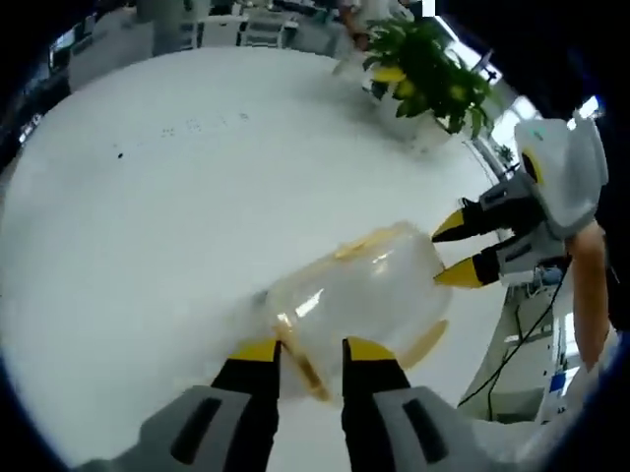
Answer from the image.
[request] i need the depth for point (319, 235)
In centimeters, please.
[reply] 24.4 centimeters
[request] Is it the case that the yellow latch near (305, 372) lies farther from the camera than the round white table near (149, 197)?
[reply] no
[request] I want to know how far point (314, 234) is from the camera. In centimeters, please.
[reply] 24.2 centimeters
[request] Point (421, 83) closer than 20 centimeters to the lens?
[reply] no
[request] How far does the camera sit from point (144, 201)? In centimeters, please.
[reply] 18.3 centimeters
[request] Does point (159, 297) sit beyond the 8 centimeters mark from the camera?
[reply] yes
